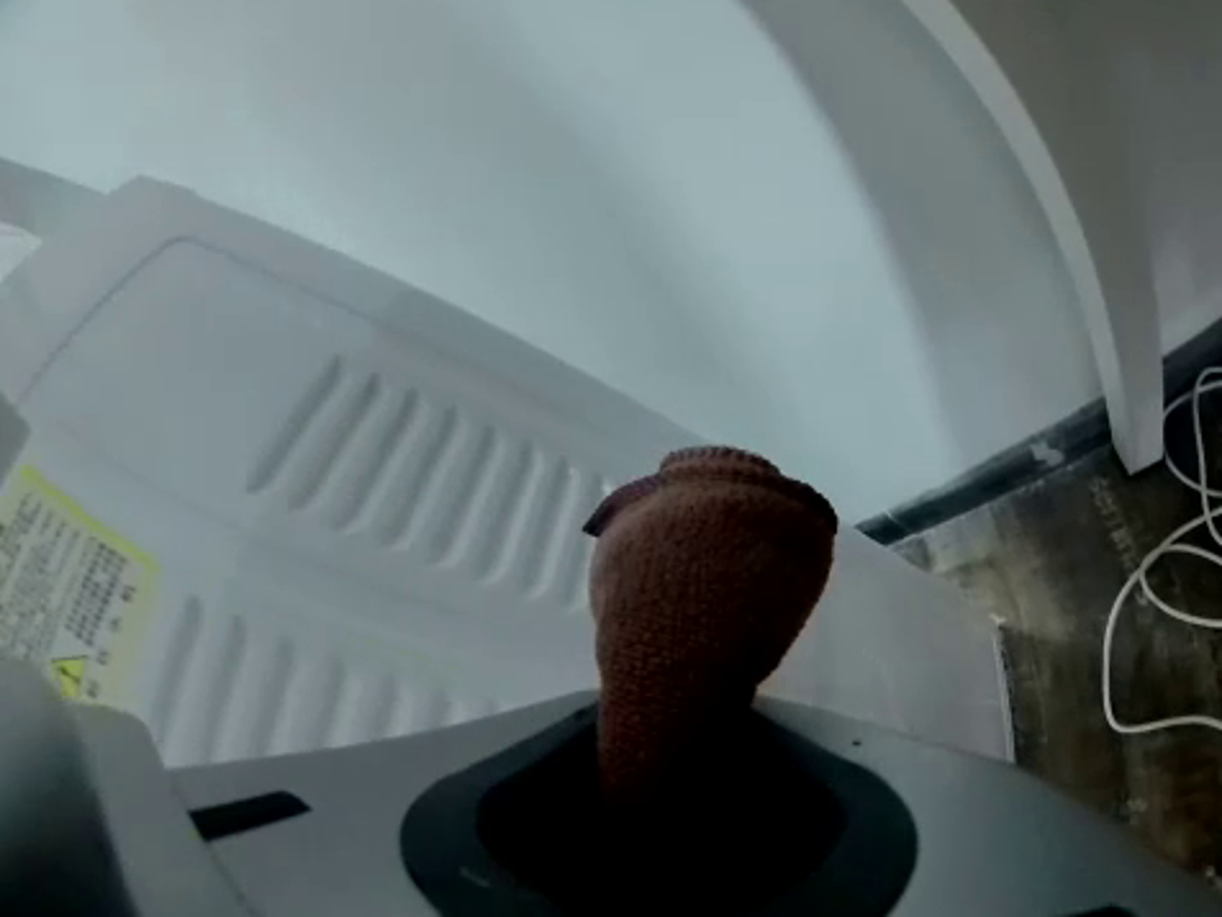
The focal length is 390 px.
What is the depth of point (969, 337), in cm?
28.6
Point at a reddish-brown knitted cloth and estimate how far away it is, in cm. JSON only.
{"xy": [717, 548], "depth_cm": 7.8}
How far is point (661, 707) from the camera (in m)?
0.077
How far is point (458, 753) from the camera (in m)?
0.061
